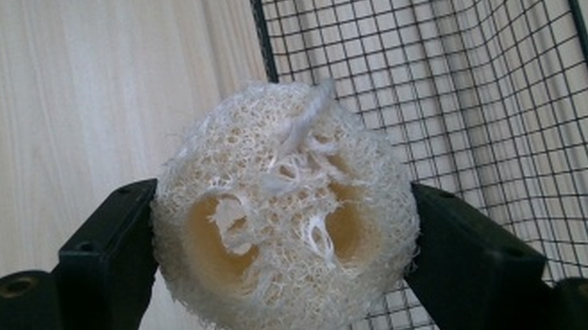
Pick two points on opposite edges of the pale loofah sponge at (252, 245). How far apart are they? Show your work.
Real span ≈ 5.4 cm
Edge pixels: (188, 306), (372, 134)
Apparent span = √((372 − 188)² + (306 − 134)²) = 252 px
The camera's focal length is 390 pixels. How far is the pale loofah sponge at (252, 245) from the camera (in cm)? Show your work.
Distance = focal length × real span / apparent span = 390 × 5.4 / 252 = 8.4 cm
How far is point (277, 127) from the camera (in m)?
0.079
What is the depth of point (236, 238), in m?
0.080
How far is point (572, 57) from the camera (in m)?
0.253
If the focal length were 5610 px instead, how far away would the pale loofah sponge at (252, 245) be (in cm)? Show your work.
Distance = focal length × real span / apparent span = 5610 × 5.4 / 252 = 120.2 cm
